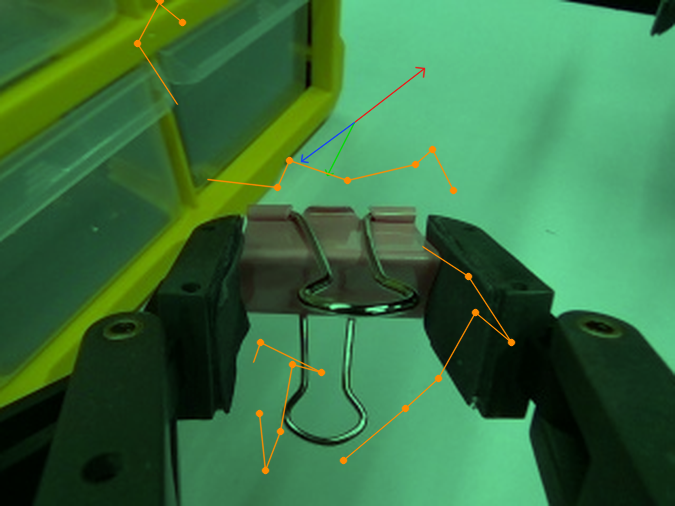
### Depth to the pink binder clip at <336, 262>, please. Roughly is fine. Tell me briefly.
It's roughly 9 cm from the lens.

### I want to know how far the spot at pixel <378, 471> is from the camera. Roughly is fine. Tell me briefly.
It's about 18 cm away.

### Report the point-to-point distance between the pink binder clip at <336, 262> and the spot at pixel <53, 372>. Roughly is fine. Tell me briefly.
Best guess: 15 cm.

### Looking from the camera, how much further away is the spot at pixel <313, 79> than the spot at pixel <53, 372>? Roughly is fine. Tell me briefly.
My estimate is 12 cm.

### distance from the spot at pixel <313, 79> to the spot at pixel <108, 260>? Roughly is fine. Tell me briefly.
I get 17 cm.

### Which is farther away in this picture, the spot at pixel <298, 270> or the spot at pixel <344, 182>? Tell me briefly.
I'd go with the spot at pixel <344, 182>.

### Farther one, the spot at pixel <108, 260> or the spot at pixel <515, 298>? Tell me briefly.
The spot at pixel <108, 260> is the more distant one.

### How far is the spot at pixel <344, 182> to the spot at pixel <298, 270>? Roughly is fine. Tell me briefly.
Around 19 cm, point to point.

